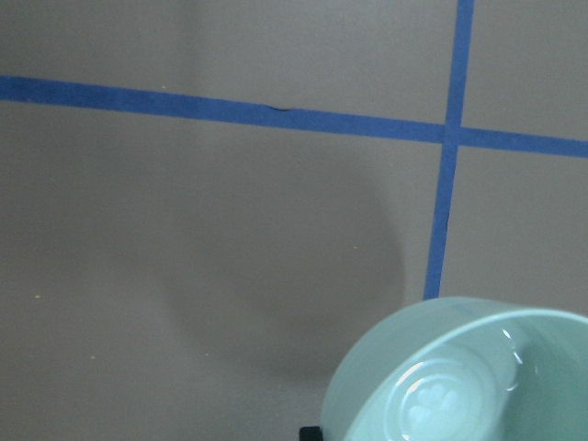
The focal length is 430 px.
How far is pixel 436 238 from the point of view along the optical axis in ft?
0.770

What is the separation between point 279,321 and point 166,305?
5.7 centimetres

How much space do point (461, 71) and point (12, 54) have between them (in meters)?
0.208

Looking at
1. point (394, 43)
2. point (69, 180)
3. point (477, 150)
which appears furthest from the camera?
point (477, 150)

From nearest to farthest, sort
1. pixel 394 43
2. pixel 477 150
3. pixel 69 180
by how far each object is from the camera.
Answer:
1. pixel 69 180
2. pixel 394 43
3. pixel 477 150

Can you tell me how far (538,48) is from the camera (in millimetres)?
232

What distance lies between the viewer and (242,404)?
22.0 centimetres

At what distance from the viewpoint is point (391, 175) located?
0.728ft

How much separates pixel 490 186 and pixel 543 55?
77 mm

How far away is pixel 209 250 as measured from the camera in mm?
204

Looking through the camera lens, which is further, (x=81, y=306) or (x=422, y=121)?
(x=422, y=121)

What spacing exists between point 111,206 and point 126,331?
2.33 inches

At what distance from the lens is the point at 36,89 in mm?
175

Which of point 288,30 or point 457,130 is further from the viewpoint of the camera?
point 457,130

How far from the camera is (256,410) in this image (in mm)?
223

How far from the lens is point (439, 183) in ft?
0.754

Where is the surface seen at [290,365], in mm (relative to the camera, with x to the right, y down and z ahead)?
(-2, 75, 224)

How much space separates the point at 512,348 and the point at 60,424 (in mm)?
216

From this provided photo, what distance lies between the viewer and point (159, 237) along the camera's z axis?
0.197 m

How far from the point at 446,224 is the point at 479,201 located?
2.3cm

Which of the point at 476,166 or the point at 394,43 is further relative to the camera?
the point at 476,166

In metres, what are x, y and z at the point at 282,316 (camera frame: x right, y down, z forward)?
(-0.006, 0.048, 0.219)

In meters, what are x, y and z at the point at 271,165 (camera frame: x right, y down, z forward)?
(-0.011, -0.027, 0.205)
